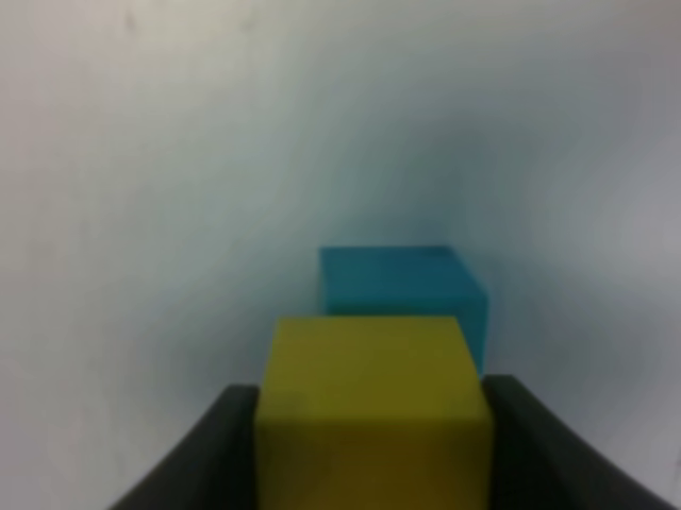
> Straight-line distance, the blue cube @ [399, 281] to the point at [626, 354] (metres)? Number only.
0.090
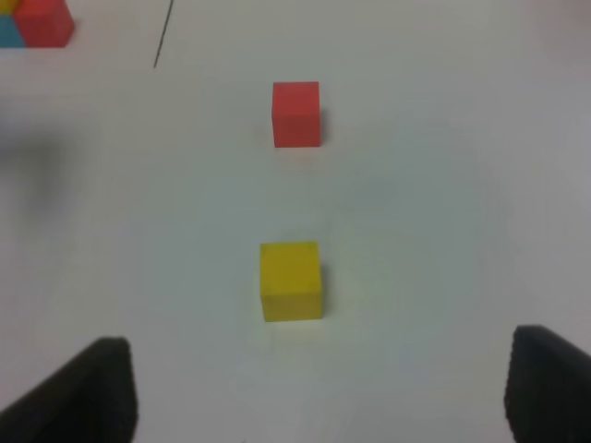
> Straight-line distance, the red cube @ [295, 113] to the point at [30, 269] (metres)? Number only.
0.239
